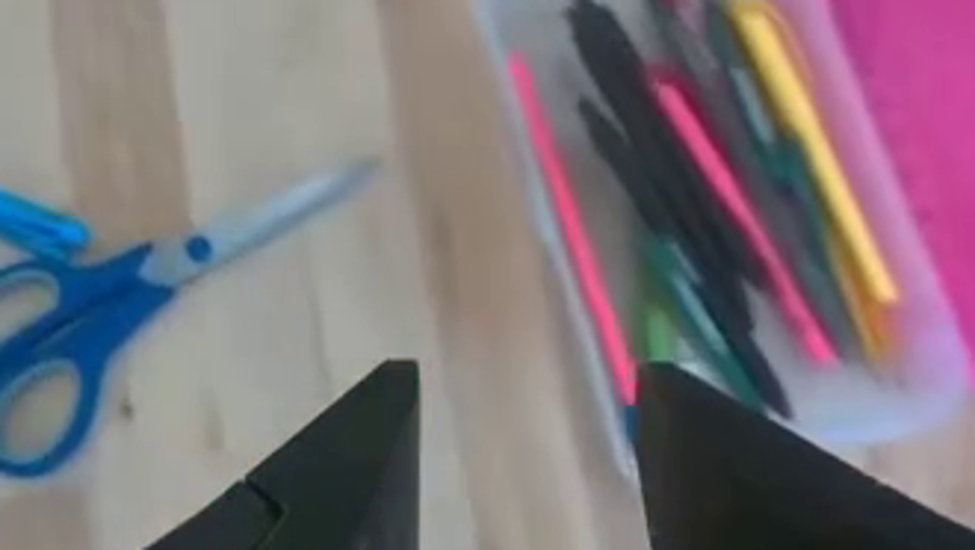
axial distance tip to the turquoise pen seen at 39,229 - 24.8 centimeters
measured depth of the yellow pencil seen at 748,10 - 39.7 centimeters
the yellow pencil seen at 748,10 lateral offset - Right: 11.5 centimeters
the scissors z distance from camera - 36.6 centimeters
sideways offset of the turquoise pen seen at 39,229 from fingertips - Left: 16.5 centimeters
